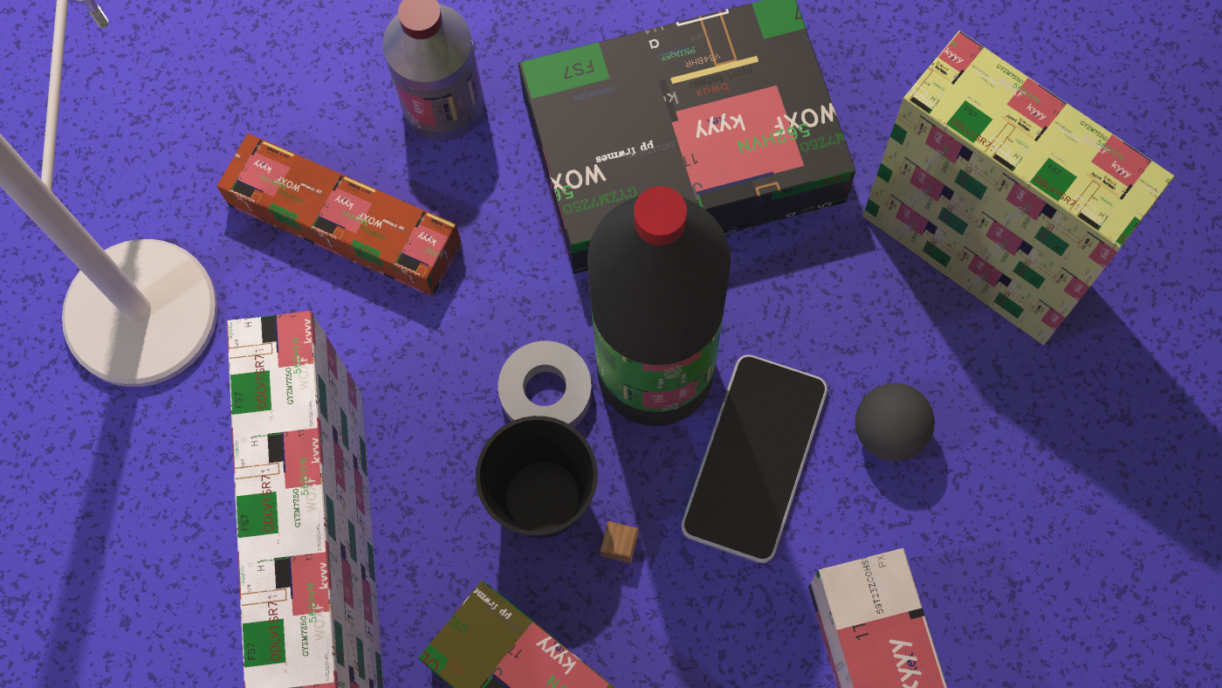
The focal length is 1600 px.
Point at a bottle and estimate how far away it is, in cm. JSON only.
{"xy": [434, 70], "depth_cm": 116.1}
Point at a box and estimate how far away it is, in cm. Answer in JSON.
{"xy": [689, 121], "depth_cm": 119.6}
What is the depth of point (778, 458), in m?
1.17
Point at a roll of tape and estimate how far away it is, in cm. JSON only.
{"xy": [540, 362], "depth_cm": 118.6}
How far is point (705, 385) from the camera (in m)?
1.15
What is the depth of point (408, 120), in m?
1.26
